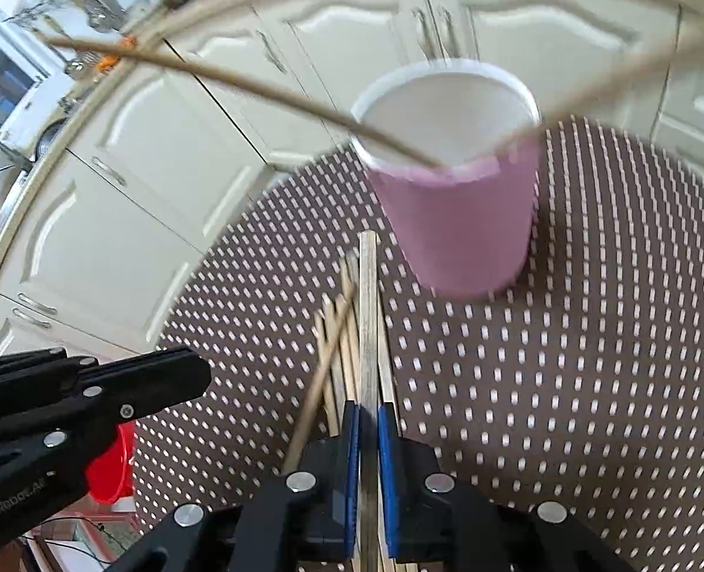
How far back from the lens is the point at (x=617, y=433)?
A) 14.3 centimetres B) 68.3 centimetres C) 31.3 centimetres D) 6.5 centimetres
A
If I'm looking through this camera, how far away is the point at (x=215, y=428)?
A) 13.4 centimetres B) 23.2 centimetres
B
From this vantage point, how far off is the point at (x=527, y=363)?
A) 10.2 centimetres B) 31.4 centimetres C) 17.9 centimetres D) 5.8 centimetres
C
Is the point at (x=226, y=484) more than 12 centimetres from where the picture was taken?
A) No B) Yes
B
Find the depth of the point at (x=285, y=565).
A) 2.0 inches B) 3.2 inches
A
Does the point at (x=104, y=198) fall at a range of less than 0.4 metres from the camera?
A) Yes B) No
B
